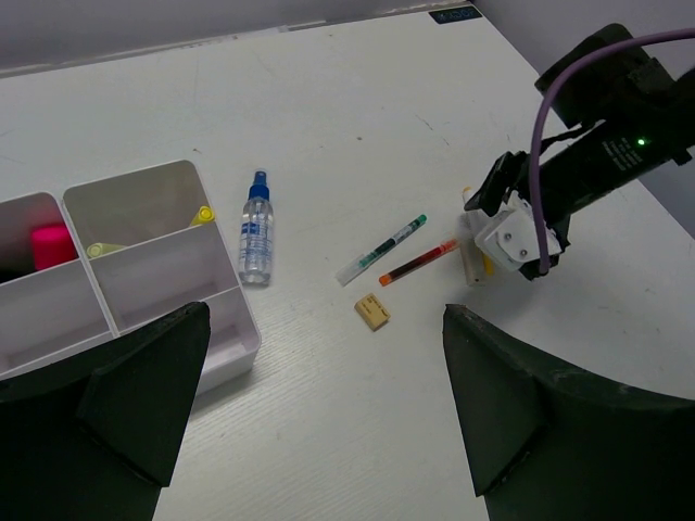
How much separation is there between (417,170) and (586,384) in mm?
506

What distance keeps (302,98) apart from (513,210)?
1.115ft

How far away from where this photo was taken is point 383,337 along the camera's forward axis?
0.443 metres

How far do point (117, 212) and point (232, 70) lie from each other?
325 millimetres

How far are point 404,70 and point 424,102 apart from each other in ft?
0.228

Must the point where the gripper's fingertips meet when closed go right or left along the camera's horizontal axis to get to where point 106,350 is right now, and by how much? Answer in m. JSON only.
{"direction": "left", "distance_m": 0.048}

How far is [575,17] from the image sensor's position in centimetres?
69.2

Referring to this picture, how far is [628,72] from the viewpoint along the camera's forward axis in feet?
1.054

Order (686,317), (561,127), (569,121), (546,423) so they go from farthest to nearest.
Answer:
(561,127), (686,317), (569,121), (546,423)

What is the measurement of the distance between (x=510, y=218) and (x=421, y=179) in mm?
213

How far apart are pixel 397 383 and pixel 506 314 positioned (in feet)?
0.527

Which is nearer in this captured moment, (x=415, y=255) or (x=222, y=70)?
(x=415, y=255)

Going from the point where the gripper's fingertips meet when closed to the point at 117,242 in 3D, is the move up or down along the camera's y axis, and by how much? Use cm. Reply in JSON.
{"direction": "up", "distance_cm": 3.5}

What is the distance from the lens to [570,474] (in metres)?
0.066

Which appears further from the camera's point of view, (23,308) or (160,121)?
(160,121)

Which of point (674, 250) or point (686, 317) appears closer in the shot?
point (686, 317)

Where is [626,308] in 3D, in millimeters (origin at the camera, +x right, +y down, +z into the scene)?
(360, 56, 530)

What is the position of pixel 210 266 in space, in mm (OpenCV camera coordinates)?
(-118, 2, 390)

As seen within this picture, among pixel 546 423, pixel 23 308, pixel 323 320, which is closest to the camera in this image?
pixel 546 423

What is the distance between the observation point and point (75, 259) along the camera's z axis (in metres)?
0.295

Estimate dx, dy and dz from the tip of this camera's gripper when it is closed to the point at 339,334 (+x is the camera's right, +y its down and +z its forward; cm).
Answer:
(0.5, 5.5, 28.5)

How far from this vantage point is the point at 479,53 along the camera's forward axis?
2.333 feet

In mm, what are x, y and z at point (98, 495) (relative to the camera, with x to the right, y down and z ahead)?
(-48, 46, 83)

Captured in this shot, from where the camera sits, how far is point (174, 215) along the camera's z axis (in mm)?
367

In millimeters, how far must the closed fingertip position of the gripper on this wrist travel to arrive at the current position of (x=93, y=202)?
248

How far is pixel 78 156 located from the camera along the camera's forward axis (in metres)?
0.460

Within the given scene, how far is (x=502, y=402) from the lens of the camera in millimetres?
94
